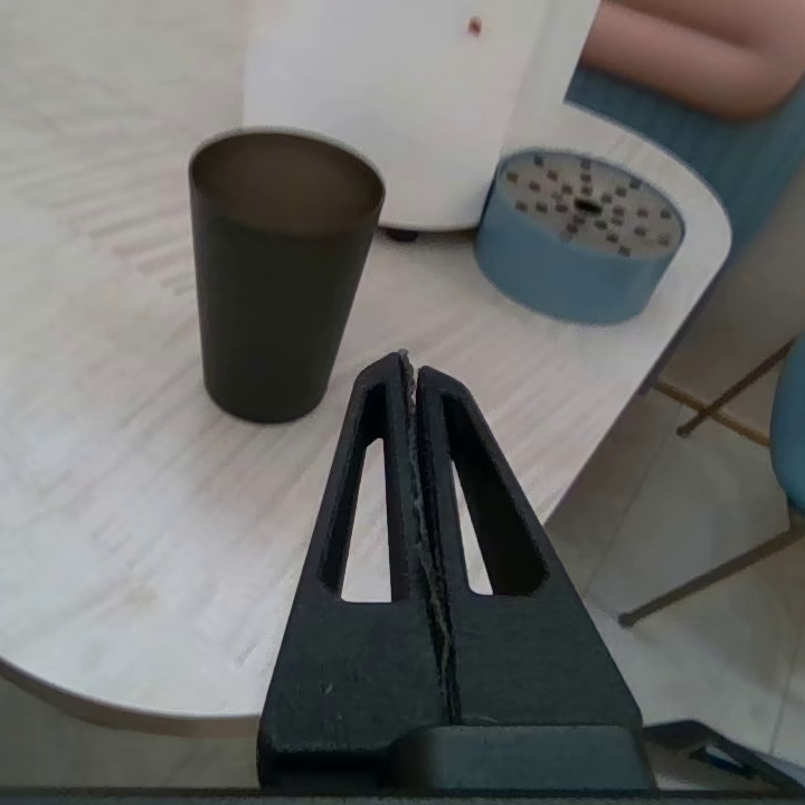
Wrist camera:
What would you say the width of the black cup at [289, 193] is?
71 mm

